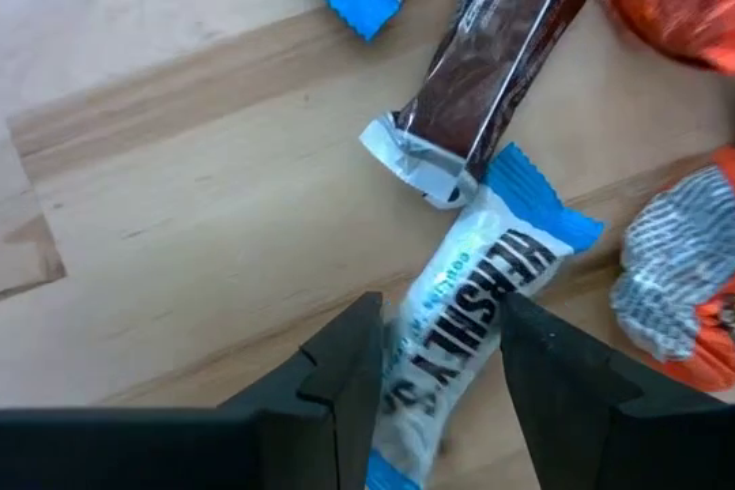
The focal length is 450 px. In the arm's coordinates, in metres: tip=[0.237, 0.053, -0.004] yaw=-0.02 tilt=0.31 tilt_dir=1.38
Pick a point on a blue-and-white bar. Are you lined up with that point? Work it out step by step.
Blue-and-white bar: at (470, 302)
Where the gripper would land: (452, 317)
Error right in the image ≈ 0.003 m
Error up in the image ≈ 0.004 m
Image right, in the arm's axes = (cos(yaw), sin(yaw)) = (cos(-0.02), sin(-0.02)) = (1.000, -0.020)
Image up, in the arm's axes = (-sin(yaw), cos(yaw)) = (0.020, 1.000)
Move = error right * image right + error up * image up = 0.003 * (1.000, -0.020) + 0.004 * (0.020, 1.000) = (0.003, 0.004) m
New position = tip + move = (0.237, 0.053) + (0.003, 0.004) = (0.240, 0.057) m
Length of the move = sqrt(0.003^2 + 0.004^2) = 0.005 m
Lined up (within 0.02 m)? 0.005 < 0.02, so yes
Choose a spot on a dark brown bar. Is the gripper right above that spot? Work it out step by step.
Dark brown bar: at (487, 68)
Where the gripper would land: (452, 317)
Error right in the image ≈ 0.007 m
Error up in the image ≈ 0.059 m
Image right, in the arm's axes = (cos(yaw), sin(yaw)) = (cos(-0.02), sin(-0.02)) = (1.000, -0.020)
Image up, in the arm's axes = (-sin(yaw), cos(yaw)) = (0.020, 1.000)
Move = error right * image right + error up * image up = 0.007 * (1.000, -0.020) + 0.059 * (0.020, 1.000) = (0.008, 0.059) m
New position = tip + move = (0.237, 0.053) + (0.008, 0.059) = (0.245, 0.112) m
Length of the move = sqrt(0.008^2 + 0.059^2) = 0.060 m
Lined up (within 0.02 m)? 0.060 >= 0.02, so no
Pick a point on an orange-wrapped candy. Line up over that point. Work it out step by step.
Orange-wrapped candy: at (698, 279)
Where the gripper would land: (452, 317)
Error right in the image ≈ 0.057 m
Error up in the image ≈ 0.009 m
Image right, in the arm's axes = (cos(yaw), sin(yaw)) = (cos(-0.02), sin(-0.02)) = (1.000, -0.020)
Image up, in the arm's axes = (-sin(yaw), cos(yaw)) = (0.020, 1.000)
Move = error right * image right + error up * image up = 0.057 * (1.000, -0.020) + 0.009 * (0.020, 1.000) = (0.057, 0.008) m
New position = tip + move = (0.237, 0.053) + (0.057, 0.008) = (0.294, 0.061) m
Length of the move = sqrt(0.057^2 + 0.008^2) = 0.058 m
Lined up already (within 0.02 m)? 0.058 >= 0.02, so no
